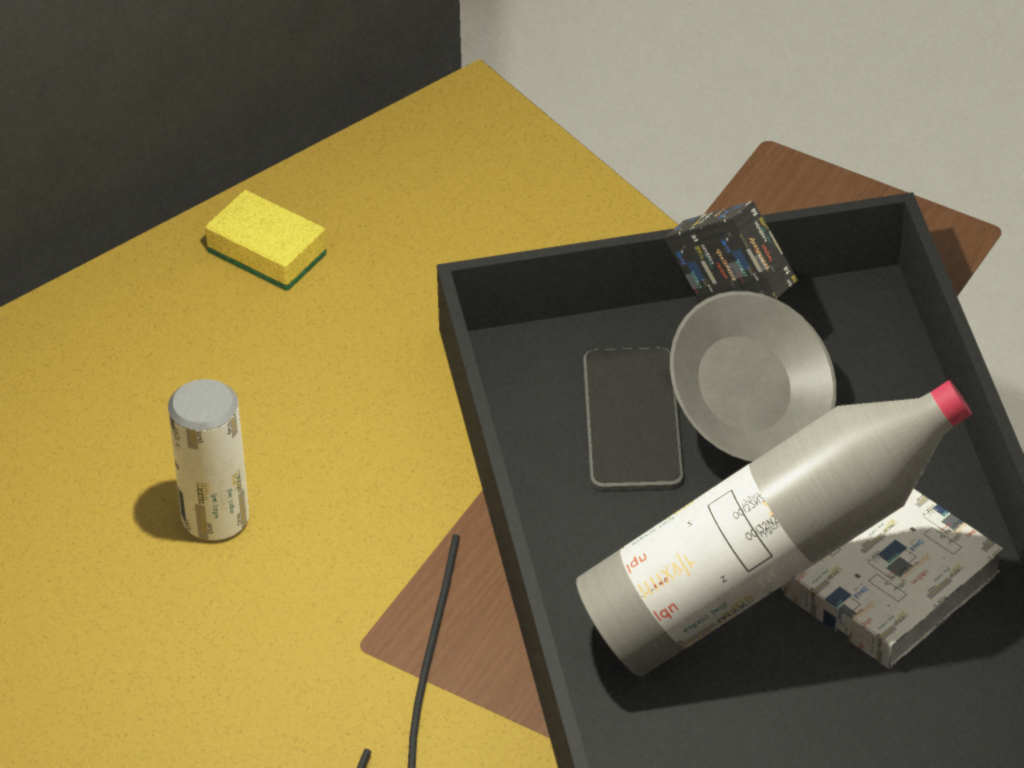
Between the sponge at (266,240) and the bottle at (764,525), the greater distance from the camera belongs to the sponge.
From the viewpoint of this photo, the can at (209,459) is 8.5 feet away.
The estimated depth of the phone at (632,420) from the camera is 9.0 feet.
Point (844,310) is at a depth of 9.3 feet.
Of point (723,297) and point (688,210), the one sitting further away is point (688,210).
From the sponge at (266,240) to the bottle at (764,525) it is 1.9 feet.
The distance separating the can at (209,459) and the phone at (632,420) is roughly 1.2 feet.
